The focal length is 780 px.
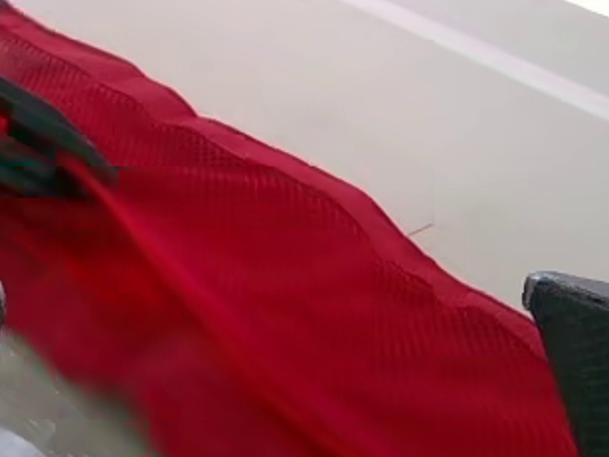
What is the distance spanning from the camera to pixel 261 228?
0.330m

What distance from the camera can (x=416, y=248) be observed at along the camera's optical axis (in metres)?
0.348

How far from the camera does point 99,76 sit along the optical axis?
41.4 centimetres

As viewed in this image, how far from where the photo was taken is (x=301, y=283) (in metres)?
0.305

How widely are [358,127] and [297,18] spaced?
0.162 meters

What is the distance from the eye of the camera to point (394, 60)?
0.541m

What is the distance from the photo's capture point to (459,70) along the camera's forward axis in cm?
54.9

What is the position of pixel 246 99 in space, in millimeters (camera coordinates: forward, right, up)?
(449, -34, 74)

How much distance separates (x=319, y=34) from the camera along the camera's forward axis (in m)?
0.555

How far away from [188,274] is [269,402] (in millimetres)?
64

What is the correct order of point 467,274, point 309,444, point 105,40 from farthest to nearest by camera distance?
point 105,40, point 467,274, point 309,444

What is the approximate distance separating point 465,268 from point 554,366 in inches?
9.88

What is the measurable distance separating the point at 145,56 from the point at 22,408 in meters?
0.286

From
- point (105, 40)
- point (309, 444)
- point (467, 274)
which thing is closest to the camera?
point (309, 444)

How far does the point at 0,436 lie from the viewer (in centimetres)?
20.7

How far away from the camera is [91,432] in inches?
9.40

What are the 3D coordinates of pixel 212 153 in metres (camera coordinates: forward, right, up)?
(0.372, -0.045, 0.036)

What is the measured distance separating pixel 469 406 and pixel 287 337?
0.065m

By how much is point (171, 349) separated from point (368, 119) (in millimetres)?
234

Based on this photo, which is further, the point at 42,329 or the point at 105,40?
the point at 105,40

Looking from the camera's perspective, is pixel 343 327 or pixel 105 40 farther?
pixel 105 40

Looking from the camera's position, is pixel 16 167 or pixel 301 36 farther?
pixel 301 36

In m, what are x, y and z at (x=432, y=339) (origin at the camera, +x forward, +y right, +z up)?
(0.294, 0.046, -0.041)
